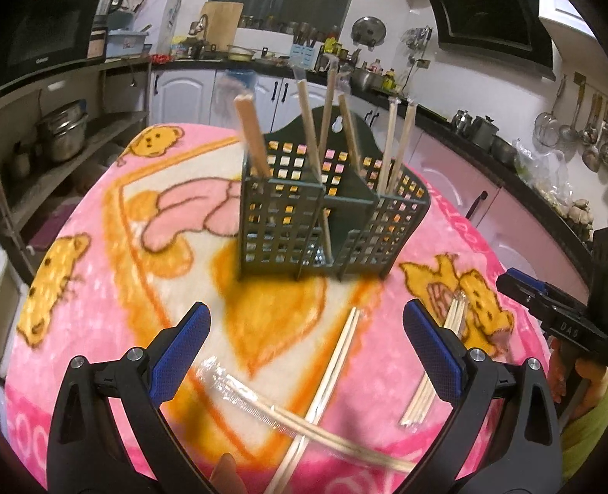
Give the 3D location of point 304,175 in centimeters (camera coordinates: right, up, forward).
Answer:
(0.0, 7.3, 23.4)

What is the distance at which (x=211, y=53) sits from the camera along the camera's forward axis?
49.05 inches

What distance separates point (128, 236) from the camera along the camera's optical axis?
0.222 metres

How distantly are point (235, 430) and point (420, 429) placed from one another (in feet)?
0.507

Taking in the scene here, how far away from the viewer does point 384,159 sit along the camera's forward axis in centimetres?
24.0

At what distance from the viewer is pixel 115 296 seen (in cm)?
16.8

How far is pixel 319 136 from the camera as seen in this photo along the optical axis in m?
0.215

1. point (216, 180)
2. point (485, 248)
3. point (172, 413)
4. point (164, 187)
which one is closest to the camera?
point (172, 413)

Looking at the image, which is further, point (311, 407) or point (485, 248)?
point (485, 248)

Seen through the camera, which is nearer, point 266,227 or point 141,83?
point 266,227

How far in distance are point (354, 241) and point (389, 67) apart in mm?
2135

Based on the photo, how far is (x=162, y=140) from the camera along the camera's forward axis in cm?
41.9

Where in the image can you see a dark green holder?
(330, 223)

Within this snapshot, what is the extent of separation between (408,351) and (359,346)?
0.186ft

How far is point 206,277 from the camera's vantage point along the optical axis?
0.714 feet

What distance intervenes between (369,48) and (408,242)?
6.696 feet

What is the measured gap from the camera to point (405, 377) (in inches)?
7.29

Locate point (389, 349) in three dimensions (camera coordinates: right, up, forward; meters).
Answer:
(0.083, -0.101, 0.206)
